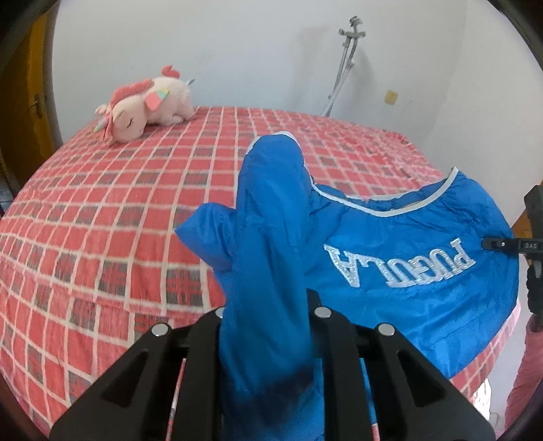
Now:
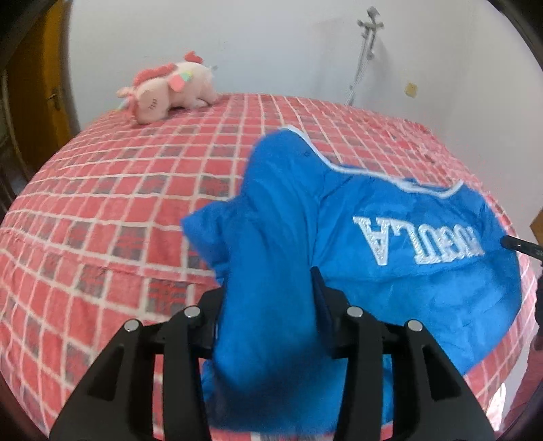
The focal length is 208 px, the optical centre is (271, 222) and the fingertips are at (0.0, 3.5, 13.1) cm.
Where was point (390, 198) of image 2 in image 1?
[359, 230]
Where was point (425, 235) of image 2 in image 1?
[395, 266]
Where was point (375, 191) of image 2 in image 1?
[346, 221]
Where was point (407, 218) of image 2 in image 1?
[375, 252]
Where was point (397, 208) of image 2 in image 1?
[366, 241]
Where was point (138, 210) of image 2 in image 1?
[118, 245]
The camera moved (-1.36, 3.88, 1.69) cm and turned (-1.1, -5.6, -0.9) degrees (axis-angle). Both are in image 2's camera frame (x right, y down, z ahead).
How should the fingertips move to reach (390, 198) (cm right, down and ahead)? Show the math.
Match in image 1: (359, 230)
Lens distortion: too large to triangulate
Depth: about 20.8 cm
Right of the camera: about 13.5 cm
Down from the camera: about -2.7 cm
Offset = (right, down, depth) - fingertips = (13.5, -2.7, 20.8) - (0.0, 3.5, 13.1) = (13.5, -6.2, 7.7) cm
If I closed now, would that point be between the fingertips? no
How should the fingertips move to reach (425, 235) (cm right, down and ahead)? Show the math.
Match in image 1: (395, 266)
Lens distortion: too large to triangulate
Depth: about 18.1 cm
Right of the camera: about 16.8 cm
Down from the camera: about 1.4 cm
Offset = (right, down, depth) - fingertips = (16.8, 1.4, 18.1) - (0.0, 3.5, 13.1) = (16.8, -2.1, 5.0) cm
If I closed now, would that point be between the fingertips? no
